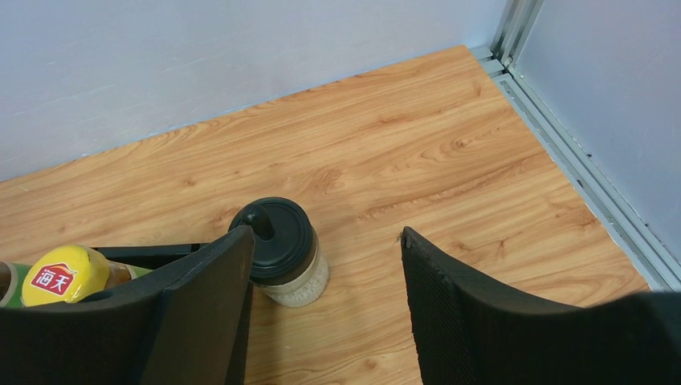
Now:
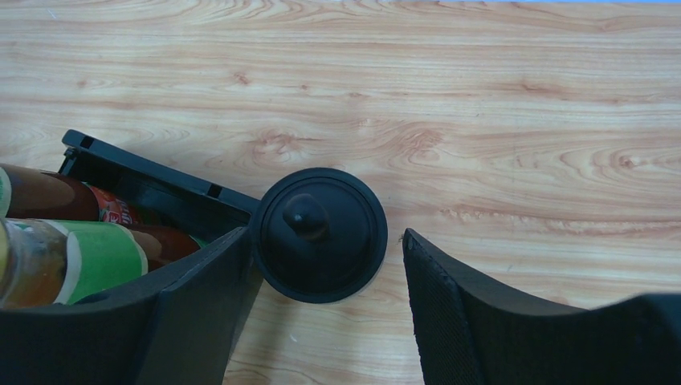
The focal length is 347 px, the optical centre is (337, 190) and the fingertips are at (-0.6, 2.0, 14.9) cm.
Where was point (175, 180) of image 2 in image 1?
[161, 252]
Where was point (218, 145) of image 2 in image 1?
[185, 233]
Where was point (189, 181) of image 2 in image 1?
[173, 249]
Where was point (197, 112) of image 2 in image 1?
[162, 216]
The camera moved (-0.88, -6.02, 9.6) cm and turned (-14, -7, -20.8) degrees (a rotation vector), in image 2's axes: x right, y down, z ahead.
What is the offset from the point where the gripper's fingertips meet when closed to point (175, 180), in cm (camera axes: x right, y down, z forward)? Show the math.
Match in image 1: (161, 252)
Lens distortion: small
Corrected for the turn = (161, 252) rotated by (14, 7, 20.8) degrees = (215, 111)
Disparity in y = 111 - 180 = -69 px
Pixels from centre = 111 - 190 = -79 px
Depth = (focal length * move down - pixels from centre * move ahead) / disparity = (347 * (-6.02) - (-79) * 9.6) / (-69) = (-2088.94 - (-758.4)) / (-69) = -1330.54 / (-69) = 19.3 cm
Right of the camera = (x - centre x) * depth / focal length = (175 - 337) * 19.3 / 347 = -9.0 cm
Down from the camera = (y - centre y) * depth / focal length = (180 - 190) * 19.3 / 347 = -0.6 cm
Offset = (right, down, depth) - fingertips = (-9.0, -0.6, 19.3) - (-0.6, 2.0, 14.9) = (-8.4, -2.6, 4.4) cm
Would the fingertips close on that exact spot? no
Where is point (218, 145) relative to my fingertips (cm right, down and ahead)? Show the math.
Match in image 1: (185, 233)
Lens distortion: small
Corrected for the turn = (185, 233) rotated by (14, 7, 20.8) degrees = (240, 102)
Disparity in y = 102 - 145 = -43 px
Pixels from centre = 102 - 190 = -88 px
Depth = (focal length * move down - pixels from centre * move ahead) / disparity = (347 * (-6.02) - (-88) * 9.6) / (-43) = (-2088.94 - (-844.8)) / (-43) = -1244.14 / (-43) = 28.9 cm
Right of the camera = (x - centre x) * depth / focal length = (218 - 337) * 28.9 / 347 = -9.9 cm
Down from the camera = (y - centre y) * depth / focal length = (145 - 190) * 28.9 / 347 = -3.7 cm
Offset = (right, down, depth) - fingertips = (-9.9, -3.7, 28.9) - (-0.6, 2.0, 14.9) = (-9.3, -5.7, 14.0) cm
Would the fingertips close on that exact spot? no
